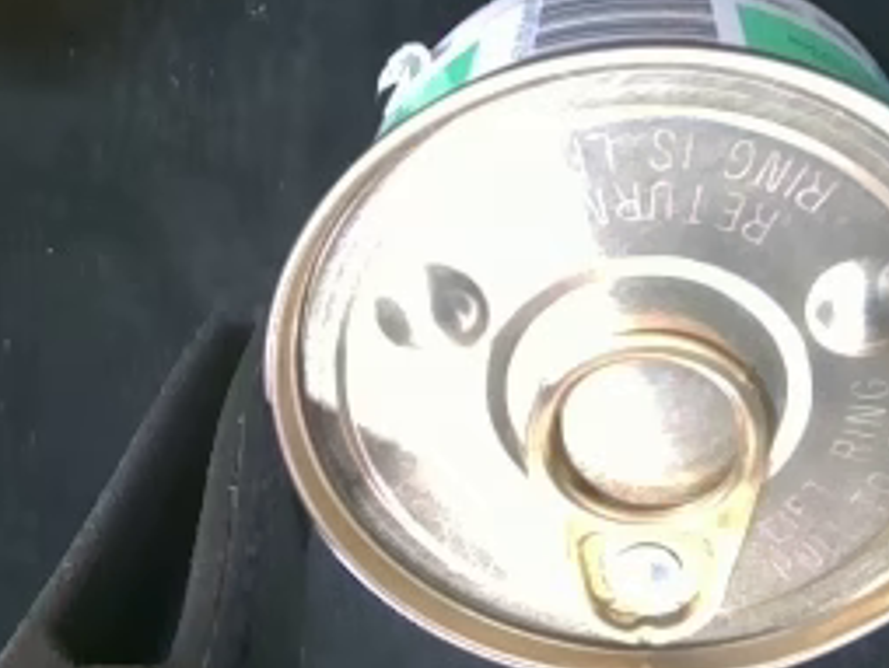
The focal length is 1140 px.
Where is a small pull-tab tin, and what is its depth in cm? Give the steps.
Location: (645, 452)
Edges: (525, 444), (750, 519)
Size in pixels = √((750 - 525)² + (519 - 444)²) = 237 px
True size ≈ 2.2 cm
Depth = focal length · true size / size in pixels = 1140 · 2.2 / 237 = 10.6 cm
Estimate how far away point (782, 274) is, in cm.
9.5
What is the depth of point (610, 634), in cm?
11.4
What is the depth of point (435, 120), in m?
0.093
